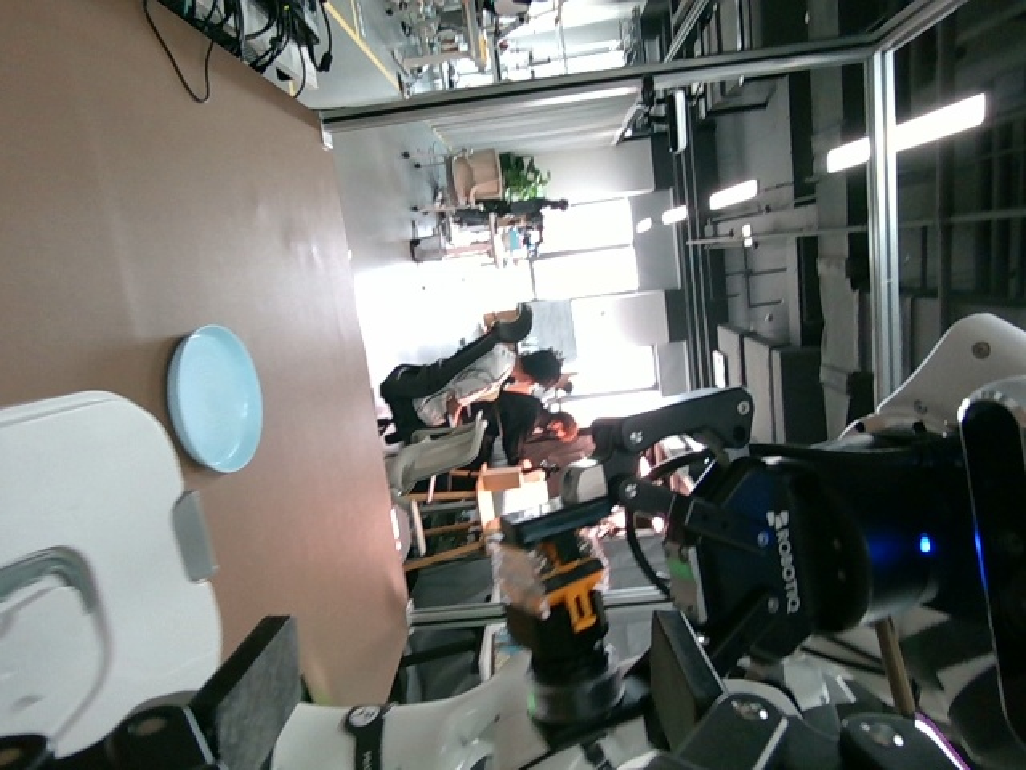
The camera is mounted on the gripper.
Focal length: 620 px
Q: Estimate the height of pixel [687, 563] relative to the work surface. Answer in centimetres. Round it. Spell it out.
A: Forty-eight centimetres.
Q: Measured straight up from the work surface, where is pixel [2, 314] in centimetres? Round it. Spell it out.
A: Zero centimetres.
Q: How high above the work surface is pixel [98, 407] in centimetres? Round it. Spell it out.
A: Sixteen centimetres.
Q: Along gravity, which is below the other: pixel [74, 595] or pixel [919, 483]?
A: Pixel [74, 595].
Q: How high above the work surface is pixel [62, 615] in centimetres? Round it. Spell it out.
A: Sixteen centimetres.
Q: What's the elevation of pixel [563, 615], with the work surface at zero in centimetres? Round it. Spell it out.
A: Forty-three centimetres.
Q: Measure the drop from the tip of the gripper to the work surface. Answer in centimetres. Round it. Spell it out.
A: Forty-one centimetres.
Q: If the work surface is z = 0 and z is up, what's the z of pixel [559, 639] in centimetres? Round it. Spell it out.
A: Forty-two centimetres.
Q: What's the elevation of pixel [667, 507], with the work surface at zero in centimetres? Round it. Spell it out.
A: Forty-eight centimetres.
